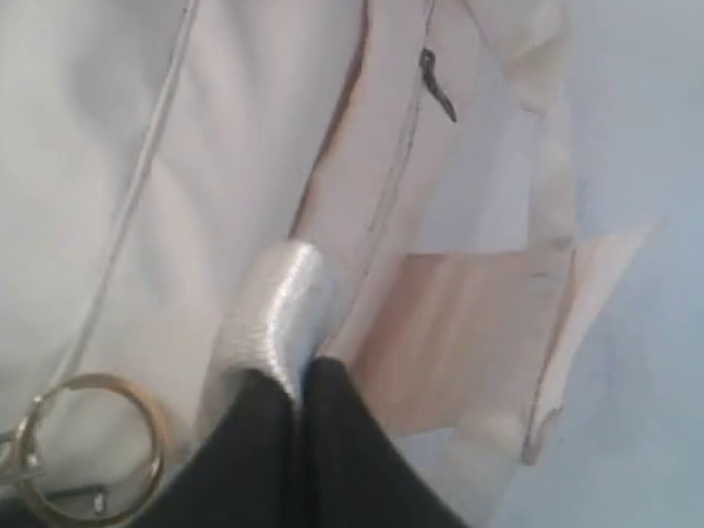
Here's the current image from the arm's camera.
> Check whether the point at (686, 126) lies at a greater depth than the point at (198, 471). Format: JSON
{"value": true}
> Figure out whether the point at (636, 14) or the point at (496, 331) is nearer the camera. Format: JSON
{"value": "point at (496, 331)"}
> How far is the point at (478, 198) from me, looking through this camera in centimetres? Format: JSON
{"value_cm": 40.1}
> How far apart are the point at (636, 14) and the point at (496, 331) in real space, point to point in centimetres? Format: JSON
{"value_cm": 21.5}
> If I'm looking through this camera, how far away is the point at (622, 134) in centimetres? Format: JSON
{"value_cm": 43.4}
